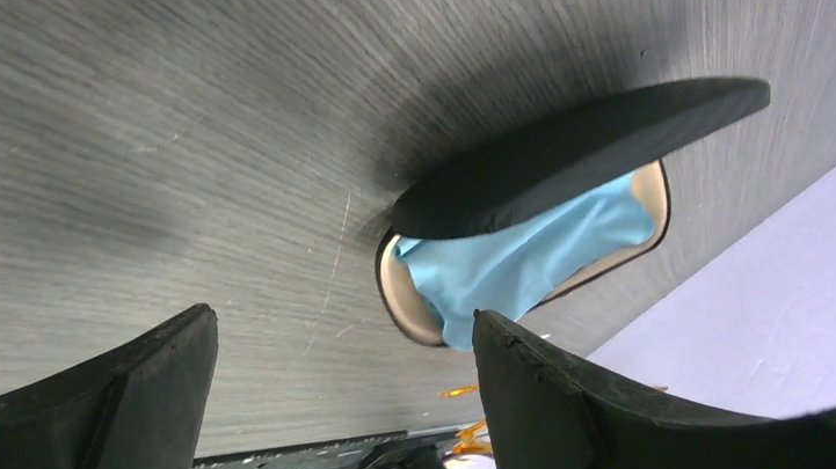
Of the lid and the light blue cloth, the more remote from the camera is the light blue cloth.
A ruler laid along the lid would read about 0.14 m.
